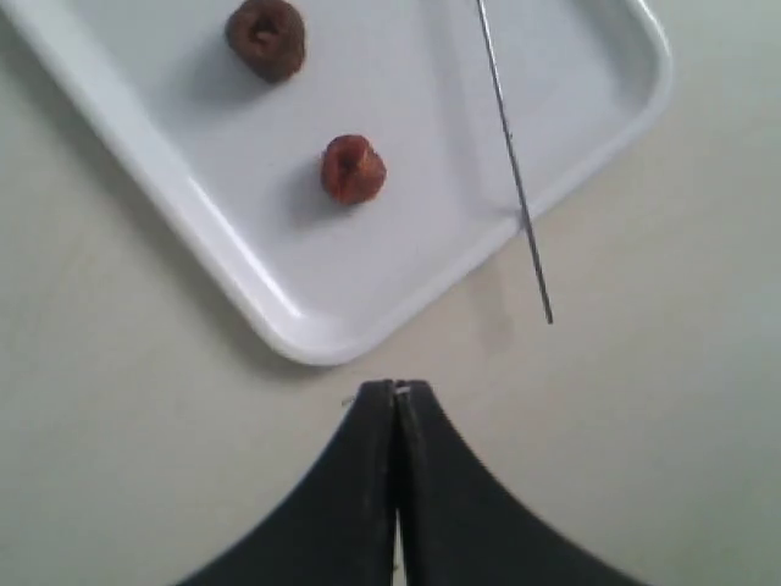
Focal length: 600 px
how far left-right is the metal skewer relative to the hand
right: 3.6 cm

Which way and how far, horizontally and vertically, to line the fingers up with the white tray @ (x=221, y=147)?
left: 6.5 cm and up: 3.4 cm

Looking at this photo, what's the depth of the white tray?
23.0 cm

My hand camera: how far up or down to the metal skewer from my aim?
up: 7.3 cm

Give the along-axis distance from the fingertip plane to the metal skewer.
14.7 cm

